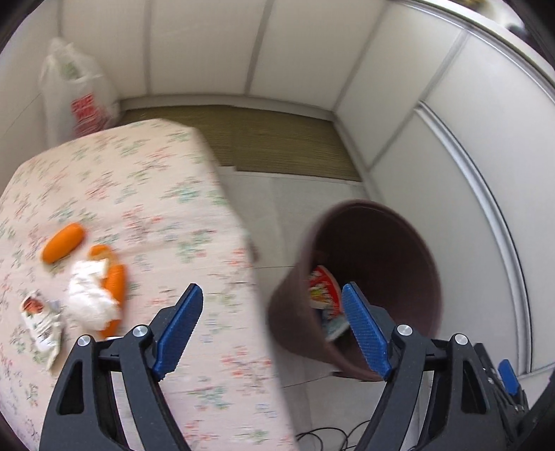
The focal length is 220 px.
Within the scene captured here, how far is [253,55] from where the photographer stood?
61.6 centimetres

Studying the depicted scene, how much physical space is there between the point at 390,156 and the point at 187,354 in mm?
702

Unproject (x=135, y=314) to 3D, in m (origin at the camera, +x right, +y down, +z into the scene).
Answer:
(-0.155, 0.096, 0.187)

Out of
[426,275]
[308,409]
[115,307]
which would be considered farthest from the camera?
[308,409]

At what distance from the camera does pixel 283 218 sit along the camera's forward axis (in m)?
0.62

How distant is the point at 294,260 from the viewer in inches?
22.44

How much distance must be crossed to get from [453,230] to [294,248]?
0.42 metres

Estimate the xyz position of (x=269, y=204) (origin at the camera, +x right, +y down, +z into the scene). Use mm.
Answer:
(-25, -62, 634)

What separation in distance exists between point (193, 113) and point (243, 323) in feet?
2.78

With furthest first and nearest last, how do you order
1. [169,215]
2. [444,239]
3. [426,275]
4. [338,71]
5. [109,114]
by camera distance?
[338,71] → [109,114] → [444,239] → [426,275] → [169,215]

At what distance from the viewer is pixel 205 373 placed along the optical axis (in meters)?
0.18

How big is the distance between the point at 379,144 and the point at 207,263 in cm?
66.2

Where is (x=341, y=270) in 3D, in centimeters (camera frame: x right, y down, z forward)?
(14.4, 10.0, 46.9)

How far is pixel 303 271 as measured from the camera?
23.3 cm

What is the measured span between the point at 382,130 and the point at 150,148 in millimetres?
669

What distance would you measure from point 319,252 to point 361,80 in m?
0.72

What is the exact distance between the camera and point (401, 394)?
1.61 inches

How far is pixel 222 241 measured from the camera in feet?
0.86

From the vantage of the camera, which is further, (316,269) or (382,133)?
(382,133)

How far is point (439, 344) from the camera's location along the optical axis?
0.06 meters

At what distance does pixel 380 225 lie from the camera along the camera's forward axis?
1.121 ft

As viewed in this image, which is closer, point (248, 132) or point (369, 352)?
point (369, 352)

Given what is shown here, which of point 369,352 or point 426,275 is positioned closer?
point 369,352
